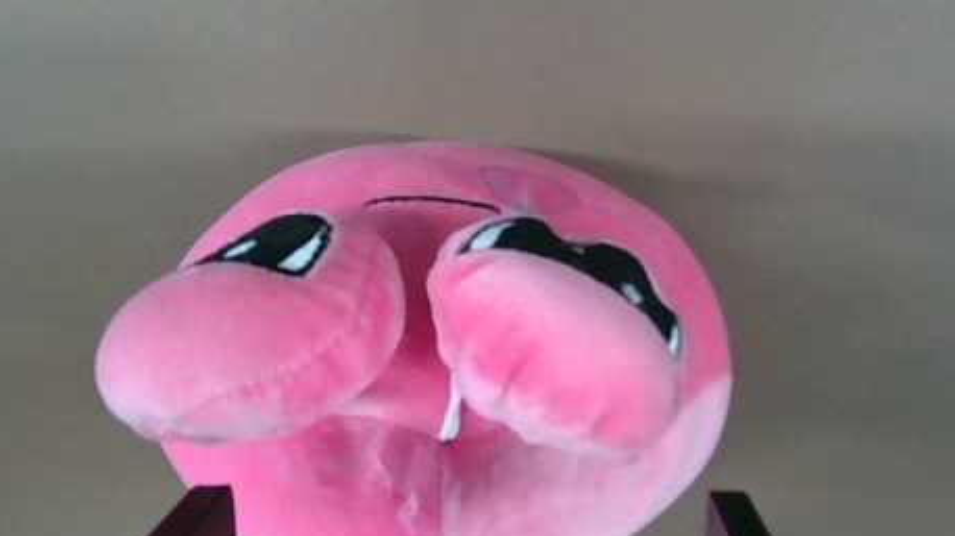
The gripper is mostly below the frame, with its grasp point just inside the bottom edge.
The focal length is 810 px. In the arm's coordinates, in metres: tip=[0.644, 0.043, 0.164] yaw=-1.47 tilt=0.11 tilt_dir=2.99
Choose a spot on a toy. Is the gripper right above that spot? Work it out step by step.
Toy: at (409, 407)
Where the gripper would land: (487, 458)
Offset right in the picture ≈ -0.017 m
Offset up in the picture ≈ 0.014 m
Picture right, in the arm's axes = (cos(yaw), sin(yaw)) = (cos(-1.47), sin(-1.47)) = (0.101, -0.995)
Picture up, in the arm's axes = (-sin(yaw), cos(yaw)) = (0.995, 0.101)
Move = offset right × picture right + offset up × picture up = -0.017 × (0.101, -0.995) + 0.014 × (0.995, 0.101) = (0.012, 0.018) m
Target = tip + move = (0.644, 0.043) + (0.012, 0.018) = (0.656, 0.061) m
Distance to move = √(0.012² + 0.018²) = 0.022 m
Lined up (within 0.02 m)? 0.022 ≥ 0.02, so no
